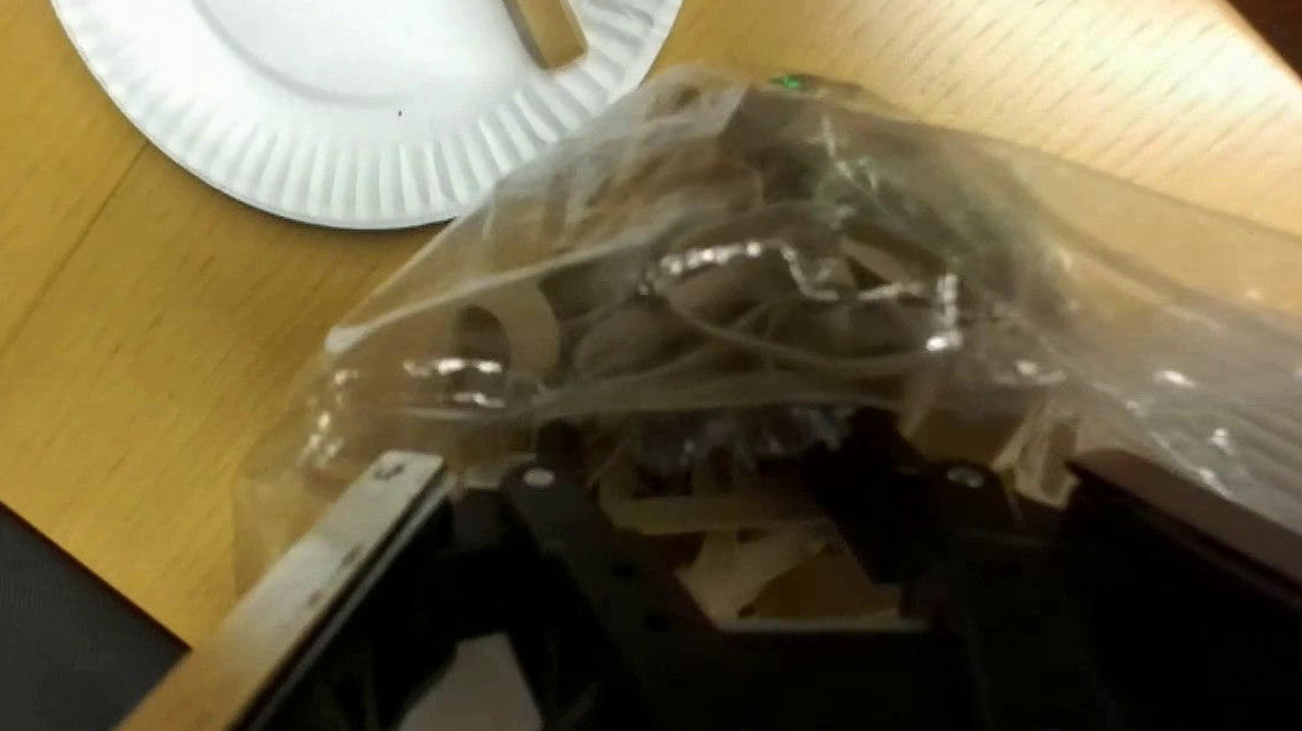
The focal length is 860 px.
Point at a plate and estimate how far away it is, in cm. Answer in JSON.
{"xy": [303, 51], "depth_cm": 30.4}
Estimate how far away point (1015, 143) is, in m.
0.287
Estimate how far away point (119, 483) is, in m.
0.369
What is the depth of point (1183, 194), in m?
0.287
